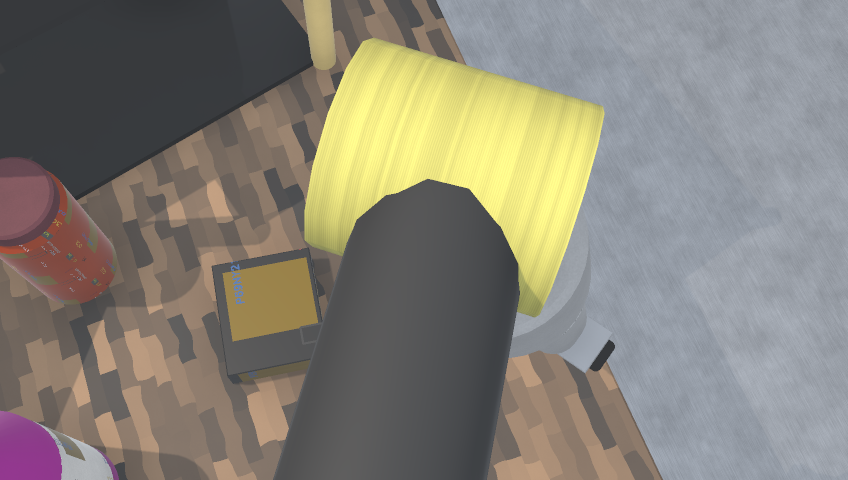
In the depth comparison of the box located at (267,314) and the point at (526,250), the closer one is the point at (526,250).
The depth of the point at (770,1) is 64.0 inches.
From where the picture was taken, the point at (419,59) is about 9.5 inches away.
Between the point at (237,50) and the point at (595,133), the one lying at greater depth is the point at (237,50).
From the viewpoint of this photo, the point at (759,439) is 52.8 inches away.
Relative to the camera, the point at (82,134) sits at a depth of 27.7 inches.
